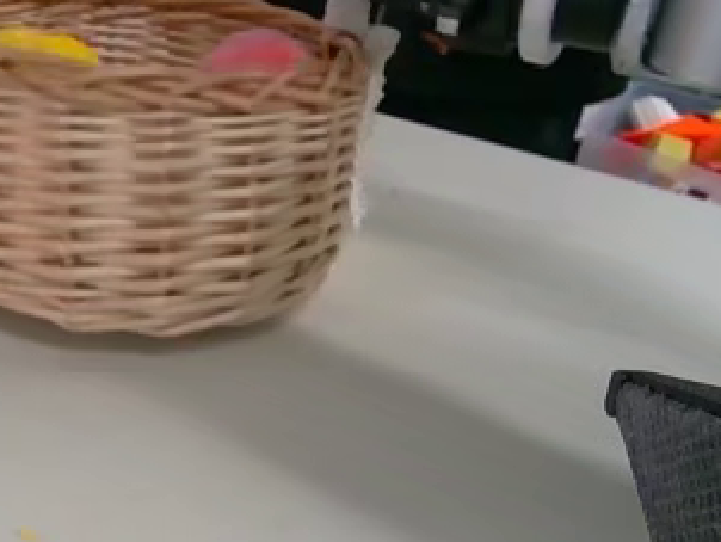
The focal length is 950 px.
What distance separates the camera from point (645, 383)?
9.6 centimetres

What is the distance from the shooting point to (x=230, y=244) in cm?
34.9

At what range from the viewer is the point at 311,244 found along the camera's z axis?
1.251 ft

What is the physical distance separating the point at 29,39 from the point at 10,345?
142 millimetres

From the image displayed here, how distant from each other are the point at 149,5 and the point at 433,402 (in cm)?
25.5

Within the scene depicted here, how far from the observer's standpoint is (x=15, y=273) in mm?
339

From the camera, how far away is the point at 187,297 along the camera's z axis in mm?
352

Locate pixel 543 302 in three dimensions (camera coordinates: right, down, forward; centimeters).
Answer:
(8.6, 1.6, 47.4)

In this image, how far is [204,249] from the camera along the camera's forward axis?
345 mm

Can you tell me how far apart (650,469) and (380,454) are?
0.779ft

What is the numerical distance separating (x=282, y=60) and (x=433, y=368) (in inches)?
5.58

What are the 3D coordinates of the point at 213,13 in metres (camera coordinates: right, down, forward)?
(-0.074, -0.130, 0.478)

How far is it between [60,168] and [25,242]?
0.109ft

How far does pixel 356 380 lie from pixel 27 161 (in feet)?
0.487

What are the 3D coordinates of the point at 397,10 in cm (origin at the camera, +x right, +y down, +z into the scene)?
(1.4, -10.6, 40.1)

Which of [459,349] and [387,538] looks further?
[459,349]

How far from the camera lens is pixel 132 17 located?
0.478 meters

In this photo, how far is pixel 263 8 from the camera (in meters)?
0.470

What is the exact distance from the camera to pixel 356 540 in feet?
0.940
